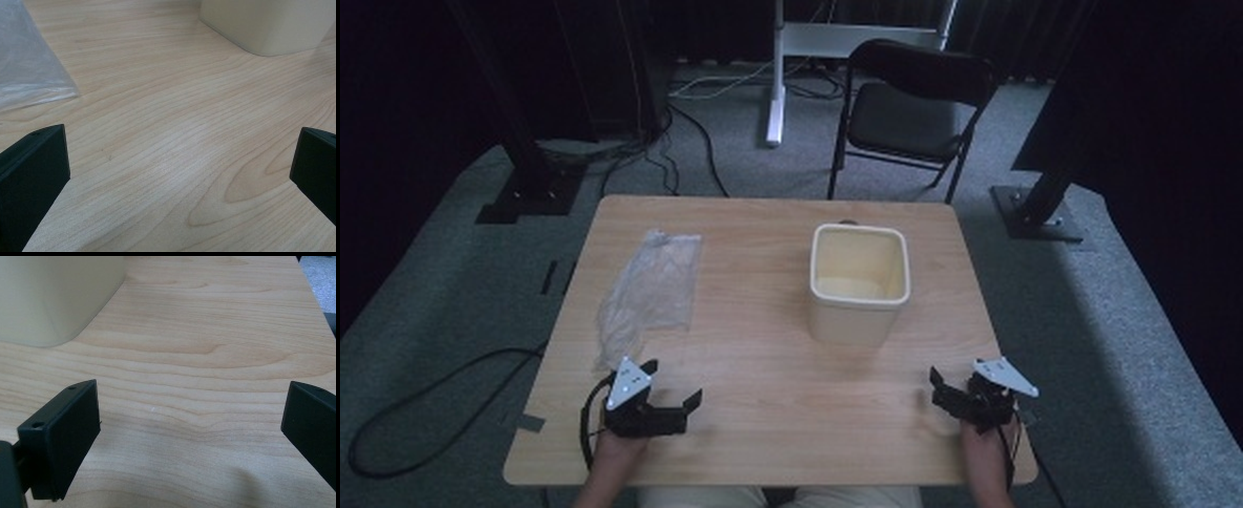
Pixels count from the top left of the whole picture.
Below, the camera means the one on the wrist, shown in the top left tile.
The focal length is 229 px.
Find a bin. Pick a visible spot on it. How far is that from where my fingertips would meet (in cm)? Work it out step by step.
Where the fingertips would meet: at (178, 141), depth ≈ 11.4 cm
Bin: at (272, 25), depth ≈ 25.5 cm
Ahead = object depth - fingertip depth = 25.5 - 11.4 = 14.1 cm
Right of the fingertips ≈ 11.9 cm
Down from the fingertips ≈ -12.1 cm
Distance = √(ahead² + right² + down²) = √(14.1² + 11.9² + (-12.1)²) = 22.1 cm
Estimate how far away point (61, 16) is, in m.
0.302
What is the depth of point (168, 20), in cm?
33.4
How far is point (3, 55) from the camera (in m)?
0.219
